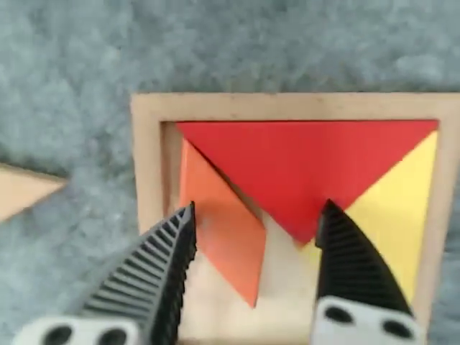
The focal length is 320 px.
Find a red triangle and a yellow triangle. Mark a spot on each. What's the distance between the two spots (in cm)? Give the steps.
Red triangle: pixel (292, 164), depth ≈ 12.3 cm
Yellow triangle: pixel (390, 211), depth ≈ 13.0 cm
Gap across the image ≈ 4.4 cm
Depth gap = 13.0 - 12.3 = 0.7 cm
Distance = √(gap across the image² + depth gap²) = √(4.4² + 0.7²) = 4.5 cm
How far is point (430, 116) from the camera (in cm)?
12.2
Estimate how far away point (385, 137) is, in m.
0.12
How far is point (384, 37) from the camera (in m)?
0.12
